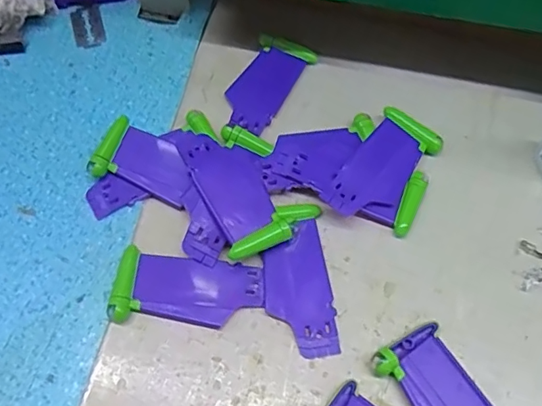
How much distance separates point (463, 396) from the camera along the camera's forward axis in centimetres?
27.4

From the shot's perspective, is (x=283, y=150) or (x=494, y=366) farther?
(x=283, y=150)

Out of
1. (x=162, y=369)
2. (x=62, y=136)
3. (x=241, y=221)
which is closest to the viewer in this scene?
(x=162, y=369)

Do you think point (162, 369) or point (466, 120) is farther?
point (466, 120)

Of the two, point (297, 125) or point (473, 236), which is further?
point (297, 125)

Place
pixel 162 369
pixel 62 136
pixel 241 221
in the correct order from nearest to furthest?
pixel 162 369 < pixel 241 221 < pixel 62 136

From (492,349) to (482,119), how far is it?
156 mm

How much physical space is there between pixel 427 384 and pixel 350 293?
62mm

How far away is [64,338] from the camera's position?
0.952ft

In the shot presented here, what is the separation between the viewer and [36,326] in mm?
294

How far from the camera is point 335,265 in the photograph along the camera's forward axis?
31.0cm

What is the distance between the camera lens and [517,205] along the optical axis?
13.05 inches

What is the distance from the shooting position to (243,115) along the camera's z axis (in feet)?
1.155

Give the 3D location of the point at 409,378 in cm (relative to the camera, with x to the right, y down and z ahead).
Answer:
(7.2, 9.2, 27.5)

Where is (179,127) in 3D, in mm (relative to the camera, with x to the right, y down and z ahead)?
(-61, -50, 349)

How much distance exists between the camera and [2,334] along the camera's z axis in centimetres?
29.1

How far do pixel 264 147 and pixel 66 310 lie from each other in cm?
15.2

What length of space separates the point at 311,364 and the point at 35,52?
295 millimetres

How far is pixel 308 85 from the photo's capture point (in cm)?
36.8

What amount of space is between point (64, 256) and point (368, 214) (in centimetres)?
18.3

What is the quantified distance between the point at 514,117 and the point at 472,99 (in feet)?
0.100

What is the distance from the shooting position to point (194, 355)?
0.943 feet

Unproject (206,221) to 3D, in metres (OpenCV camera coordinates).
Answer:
(-0.038, 0.011, 0.310)
